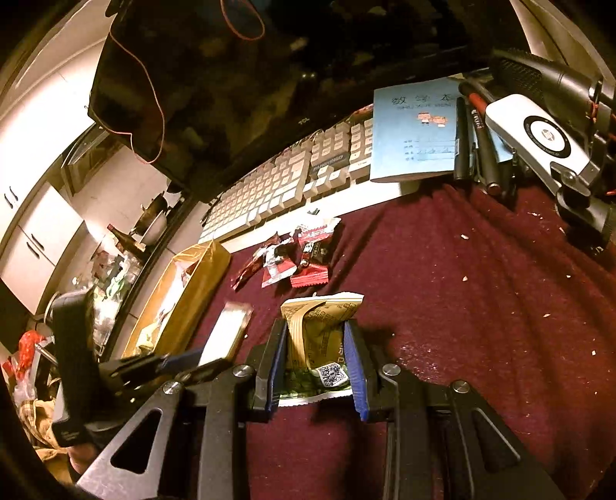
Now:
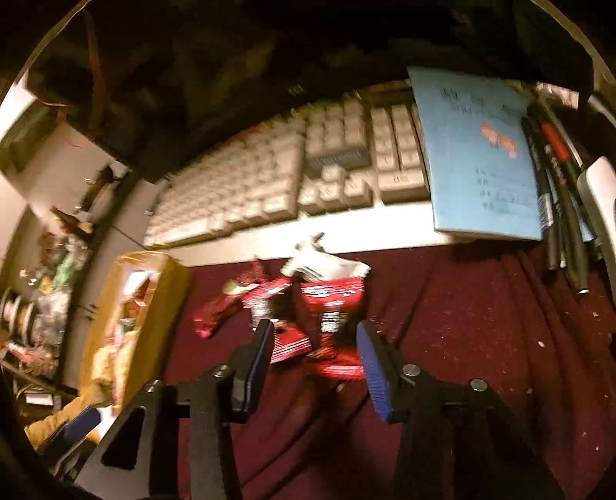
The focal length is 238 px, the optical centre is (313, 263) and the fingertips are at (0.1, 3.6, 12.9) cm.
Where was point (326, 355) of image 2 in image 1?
[302, 265]
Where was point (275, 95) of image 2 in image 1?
[291, 127]
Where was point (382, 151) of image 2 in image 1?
[354, 150]
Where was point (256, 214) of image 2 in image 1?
[277, 205]
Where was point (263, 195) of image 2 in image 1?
[282, 192]
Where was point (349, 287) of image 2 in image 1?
[326, 230]
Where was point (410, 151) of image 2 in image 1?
[371, 145]
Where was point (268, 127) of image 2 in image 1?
[289, 151]
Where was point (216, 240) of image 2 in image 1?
[251, 230]
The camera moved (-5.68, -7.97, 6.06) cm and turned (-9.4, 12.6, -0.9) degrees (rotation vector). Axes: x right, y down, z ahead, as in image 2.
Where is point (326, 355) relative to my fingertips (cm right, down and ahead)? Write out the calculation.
Match in image 1: (302, 265)
Lens distortion: small
Without the rotation = (302, 265) rotated by (9.4, -12.6, 0.9) degrees = (248, 224)
Parallax in y = 224 - 355 = -131 px
Pixels from centre = 224 - 263 = -39 px
Depth = (focal length * move down - pixels from centre * move ahead) / parallax = (238 * (-7.97) - (-39) * 6.06) / (-131) = (-1896.86 - (-236.34)) / (-131) = -1660.52 / (-131) = 12.7 cm
Right of the camera ~ 0.7 cm
Down from the camera ~ 5.2 cm
Offset = (right, down, depth) - fingertips = (0.7, 5.2, 12.7) - (0.1, 3.6, 12.9) = (0.6, 1.6, -0.2) cm
Between the fingers? maybe
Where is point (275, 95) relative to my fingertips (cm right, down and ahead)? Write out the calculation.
Match in image 1: (291, 127)
Lens distortion: large, but it has little effect on this depth
Without the rotation = (291, 127) rotated by (9.4, -12.6, 0.9) degrees = (233, 60)
Parallax in x = 233 - 275 = -42 px
Pixels from centre = 233 - 313 = -80 px
Depth = (focal length * move right - pixels from centre * move ahead) / parallax = (238 * (-5.68) - (-80) * 6.06) / (-42) = (-1351.84 - (-484.8)) / (-42) = -867.04 / (-42) = 20.6 cm
Right of the camera ~ -4.1 cm
Down from the camera ~ -18.0 cm
Offset = (right, down, depth) - fingertips = (-4.1, -18.0, 20.6) - (0.1, 3.6, 12.9) = (-4.2, -21.6, 7.7) cm
Between the fingers? no
